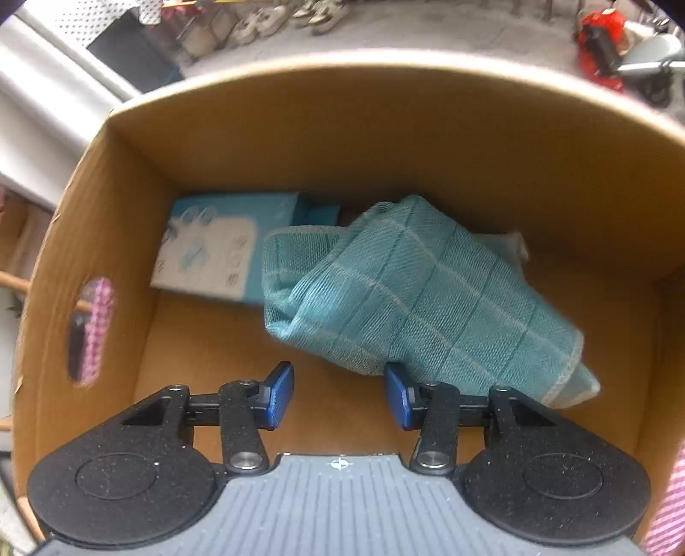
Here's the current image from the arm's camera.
(1) Where along the depth axis is the spot at (245, 131), counting from the camera?
Options: 56.4 centimetres | 28.6 centimetres | 14.5 centimetres
Solution: 14.5 centimetres
(2) Can you estimate how far the spot at (469, 300) is from the blue-and-white carton seen at (214, 244)?
Options: 9.2 centimetres | 15.8 centimetres
Solution: 15.8 centimetres
(3) What distance is the blue-and-white carton seen at (214, 244) from the camera at?
Options: 32.8 centimetres | 19.8 centimetres | 54.4 centimetres
Solution: 19.8 centimetres
(4) Report the depth value at the box seen at (385, 73).
Options: 5.2 centimetres | 9.4 centimetres
Solution: 9.4 centimetres
(5) How far into the scene is the crumpled teal checked cloth seen at (420, 295), counting from the camera?
Options: 6.8 centimetres | 3.3 centimetres | 14.1 centimetres | 1.6 centimetres
Solution: 14.1 centimetres
(6) How much distance separates the camera from the spot at (380, 128)?
Options: 19.9 centimetres | 12.1 centimetres | 32.5 centimetres | 7.4 centimetres
Solution: 12.1 centimetres
